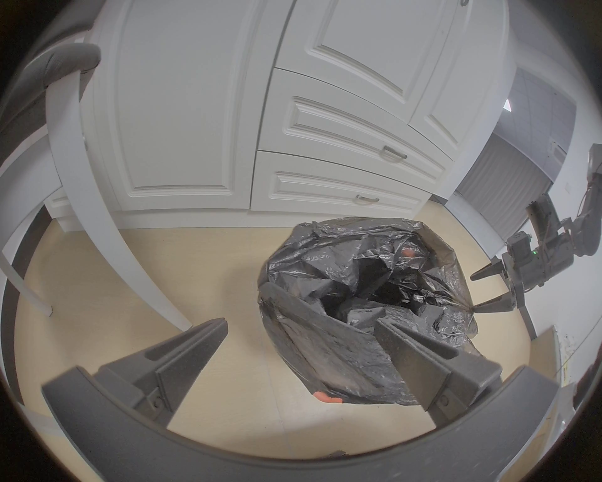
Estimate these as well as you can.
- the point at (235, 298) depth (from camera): 37.0 centimeters
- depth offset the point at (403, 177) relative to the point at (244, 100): 26.5 centimeters
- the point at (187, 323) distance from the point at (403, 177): 77.7 centimeters
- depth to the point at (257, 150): 34.6 centimeters
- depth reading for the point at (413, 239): 22.4 centimeters
